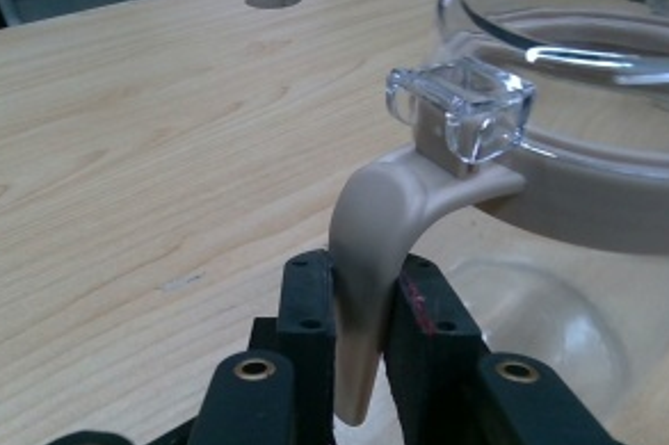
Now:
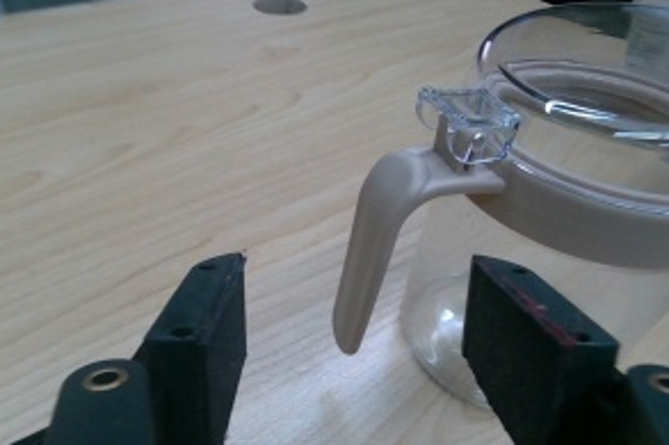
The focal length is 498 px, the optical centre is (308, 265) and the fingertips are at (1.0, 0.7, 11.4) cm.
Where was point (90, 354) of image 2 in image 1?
[35, 380]
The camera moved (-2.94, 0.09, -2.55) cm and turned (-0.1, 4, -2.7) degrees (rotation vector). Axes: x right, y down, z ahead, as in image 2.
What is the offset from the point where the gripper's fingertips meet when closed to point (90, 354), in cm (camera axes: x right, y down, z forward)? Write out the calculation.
In image 1: (35, 380)
Lens distortion: small
Corrected for the turn = (35, 380) rotated by (0.1, -4, 2.7) degrees = (-17, 370)
Parallax in x = -17 - 90 = -107 px
Pixels from centre = -17 - 308 = -325 px
Depth = (focal length · move right - pixels from centre · move ahead) / parallax = (498 · (-2.94) - (-325) · (-2.55)) / (-107) = (-1464.12 - 828.75) / (-107) = -2292.87 / (-107) = 21.4 cm
Right of the camera ≈ -9.5 cm
Down from the camera ≈ 3.9 cm
Offset = (right, down, depth) - fingertips = (-9.5, 3.9, 21.4) - (1.0, 0.7, 11.4) = (-10.5, 3.2, 10.0) cm
Would the fingertips close on that exact spot? no
